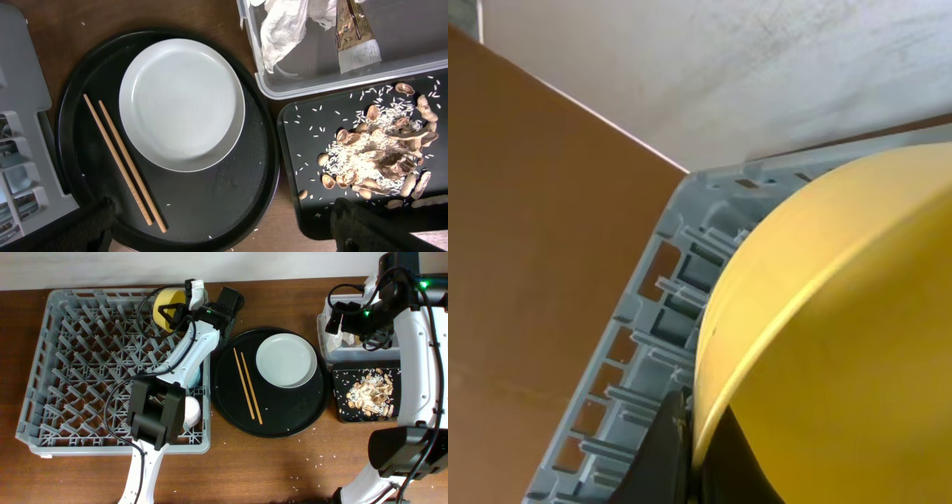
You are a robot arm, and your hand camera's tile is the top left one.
Question: Along the viewing direction, how far away is the brown wrapper @ (x=353, y=31)?
Answer: The distance between the lens and the brown wrapper @ (x=353, y=31) is 218 mm.

Question: Estimate depth: the white plate @ (x=183, y=105).
Answer: In this image, the depth of the white plate @ (x=183, y=105) is roughly 335 mm.

Question: What's the z-distance of the black rectangular tray @ (x=297, y=140) from the camera?
Answer: The estimated depth of the black rectangular tray @ (x=297, y=140) from the camera is 315 mm.

Question: Hey, how wide's the white plate @ (x=183, y=105)?
Answer: To fit around the white plate @ (x=183, y=105), the fingers should spread 185 mm.

